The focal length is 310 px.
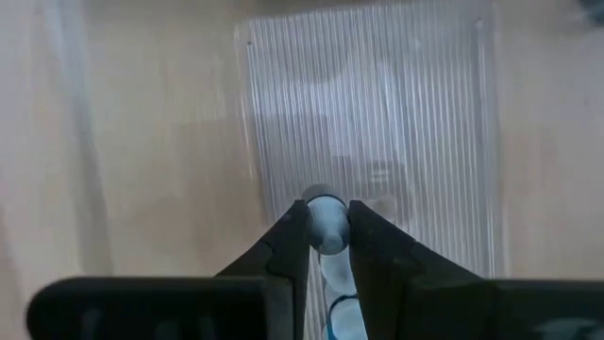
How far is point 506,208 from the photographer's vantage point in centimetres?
15.8

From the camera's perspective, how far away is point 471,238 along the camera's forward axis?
0.160m

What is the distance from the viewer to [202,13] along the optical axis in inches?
5.87

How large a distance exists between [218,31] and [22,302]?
176 mm

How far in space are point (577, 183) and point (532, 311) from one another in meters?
0.166

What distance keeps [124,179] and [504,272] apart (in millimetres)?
206

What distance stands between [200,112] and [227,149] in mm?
23

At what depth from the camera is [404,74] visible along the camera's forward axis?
0.500ft

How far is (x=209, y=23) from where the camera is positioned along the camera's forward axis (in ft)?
0.491

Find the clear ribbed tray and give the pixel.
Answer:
(378, 112)

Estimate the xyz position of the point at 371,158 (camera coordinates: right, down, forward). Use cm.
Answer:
(3.6, -0.6, 15.6)

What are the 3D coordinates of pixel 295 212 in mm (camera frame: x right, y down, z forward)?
(-2, 13, 95)

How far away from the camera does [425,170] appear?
15.7 centimetres

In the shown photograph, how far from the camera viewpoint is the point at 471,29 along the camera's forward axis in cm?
15.1

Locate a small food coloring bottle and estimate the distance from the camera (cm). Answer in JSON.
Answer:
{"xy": [325, 222], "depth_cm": 9.9}

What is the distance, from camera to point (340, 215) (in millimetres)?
101
